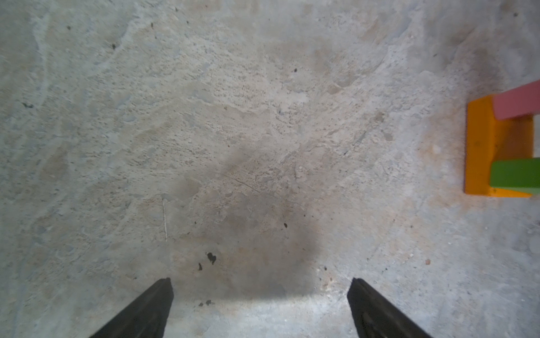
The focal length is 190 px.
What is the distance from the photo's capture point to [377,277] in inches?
4.91

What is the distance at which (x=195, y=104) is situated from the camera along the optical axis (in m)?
0.117

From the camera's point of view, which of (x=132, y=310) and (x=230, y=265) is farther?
(x=230, y=265)

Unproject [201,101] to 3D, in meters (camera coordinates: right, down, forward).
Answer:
(-0.043, -0.039, 0.117)

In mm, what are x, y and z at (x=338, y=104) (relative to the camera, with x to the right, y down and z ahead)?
(44, -39, 127)

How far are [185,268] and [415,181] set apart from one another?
0.158 meters

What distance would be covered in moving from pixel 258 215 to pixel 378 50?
128mm

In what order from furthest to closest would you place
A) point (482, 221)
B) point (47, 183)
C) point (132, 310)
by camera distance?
point (482, 221) → point (47, 183) → point (132, 310)

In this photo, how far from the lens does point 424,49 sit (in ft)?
0.444

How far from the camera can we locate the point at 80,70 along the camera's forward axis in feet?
0.361

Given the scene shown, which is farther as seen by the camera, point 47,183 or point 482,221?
point 482,221

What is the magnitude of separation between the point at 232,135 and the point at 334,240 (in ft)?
0.297

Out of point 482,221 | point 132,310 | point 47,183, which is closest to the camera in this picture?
point 132,310

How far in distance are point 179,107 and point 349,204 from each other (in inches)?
4.79

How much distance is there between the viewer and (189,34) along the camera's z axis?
4.66 inches

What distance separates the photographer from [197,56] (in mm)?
118

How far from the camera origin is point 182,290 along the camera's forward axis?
0.110 meters

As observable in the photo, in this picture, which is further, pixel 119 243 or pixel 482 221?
pixel 482 221

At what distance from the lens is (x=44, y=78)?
10.7 cm

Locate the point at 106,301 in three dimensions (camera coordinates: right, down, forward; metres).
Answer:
(-0.099, 0.074, 0.105)

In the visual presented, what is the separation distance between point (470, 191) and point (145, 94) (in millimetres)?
215

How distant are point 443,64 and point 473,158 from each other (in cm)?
6.1

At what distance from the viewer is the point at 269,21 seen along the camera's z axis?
0.124 metres
